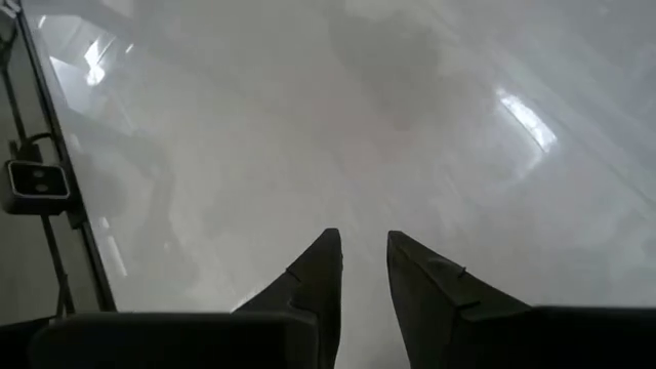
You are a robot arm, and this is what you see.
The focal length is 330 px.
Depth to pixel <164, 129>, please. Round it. 0.30 m
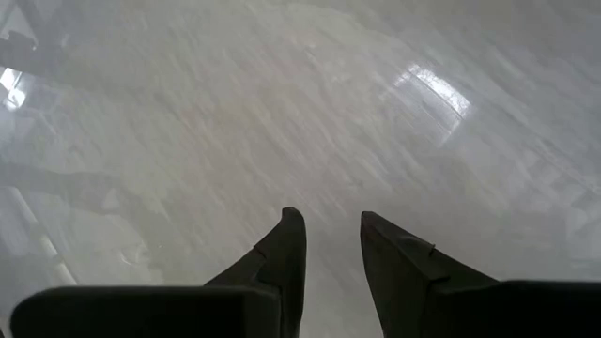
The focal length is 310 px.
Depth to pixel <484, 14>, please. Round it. 0.13 m
